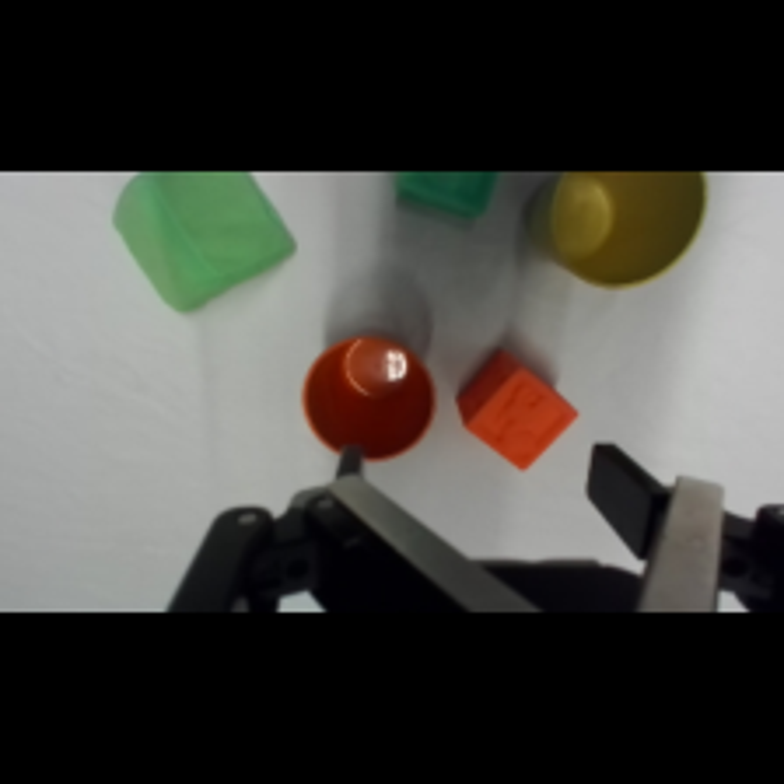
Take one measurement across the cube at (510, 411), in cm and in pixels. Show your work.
True size ≈ 5.7 cm
Opposite edges: (485, 440), (540, 377)
Size in pixels = √((540 − 485)² + (440 − 377)²) = 84 px
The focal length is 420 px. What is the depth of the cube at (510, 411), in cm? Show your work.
Depth = focal length × true size ÷ size in pixels = 420 × 5.7 ÷ 84 = 28.5 cm
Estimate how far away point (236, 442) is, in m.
0.35
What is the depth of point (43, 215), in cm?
30.1
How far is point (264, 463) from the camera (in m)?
0.36
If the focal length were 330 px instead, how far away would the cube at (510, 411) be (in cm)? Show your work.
Depth = focal length × true size ÷ size in pixels = 330 × 5.7 ÷ 84 = 22.4 cm
